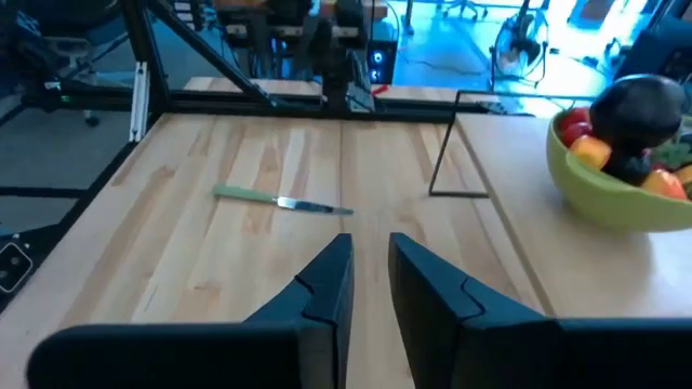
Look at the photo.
Q: What is the depth gap between the gripper fingertips and the fruit at (589, 149), along the approach direction only?
A: 6.9 inches
Q: Is the fruit at (589, 149) to the gripper's left or to its right?
A: right
